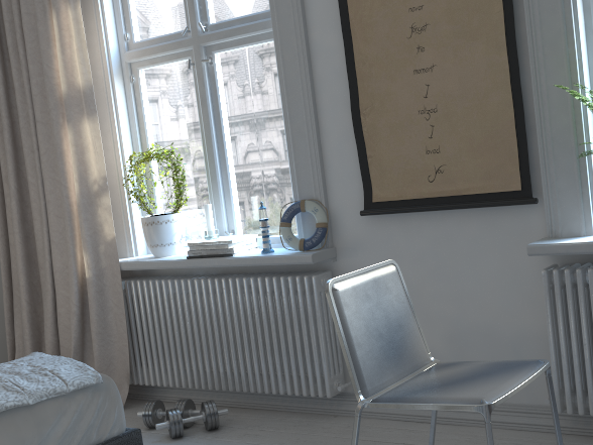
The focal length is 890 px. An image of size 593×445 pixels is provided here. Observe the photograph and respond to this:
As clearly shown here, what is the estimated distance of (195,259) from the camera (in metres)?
4.21

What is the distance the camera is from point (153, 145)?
14.8 feet

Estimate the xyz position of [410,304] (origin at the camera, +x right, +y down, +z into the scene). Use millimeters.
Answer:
(381, 272, 2957)

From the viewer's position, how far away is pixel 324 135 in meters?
3.91

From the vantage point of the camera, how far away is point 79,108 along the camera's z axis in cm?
448

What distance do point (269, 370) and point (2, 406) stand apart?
1602 mm

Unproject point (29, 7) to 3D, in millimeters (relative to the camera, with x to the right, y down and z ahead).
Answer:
(-1340, -1081, 4569)

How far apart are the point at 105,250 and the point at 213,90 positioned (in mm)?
972

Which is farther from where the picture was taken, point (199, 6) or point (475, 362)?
point (199, 6)

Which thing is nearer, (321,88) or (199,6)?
(321,88)

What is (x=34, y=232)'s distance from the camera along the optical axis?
15.6 ft

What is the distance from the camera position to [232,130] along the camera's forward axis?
4.37 m

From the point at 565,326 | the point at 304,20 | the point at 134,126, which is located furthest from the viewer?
the point at 134,126

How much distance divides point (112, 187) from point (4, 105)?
704 millimetres

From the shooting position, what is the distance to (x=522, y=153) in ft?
11.0

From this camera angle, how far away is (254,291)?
407 centimetres

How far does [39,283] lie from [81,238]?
43 cm

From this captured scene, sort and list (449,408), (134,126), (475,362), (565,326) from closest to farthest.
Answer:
(449,408)
(475,362)
(565,326)
(134,126)

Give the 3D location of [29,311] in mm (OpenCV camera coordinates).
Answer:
(-1398, 466, 4761)

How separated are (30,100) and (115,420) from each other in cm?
222

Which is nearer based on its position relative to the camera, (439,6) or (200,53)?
(439,6)

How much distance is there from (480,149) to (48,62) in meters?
2.27

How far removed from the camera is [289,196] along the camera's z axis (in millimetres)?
4217
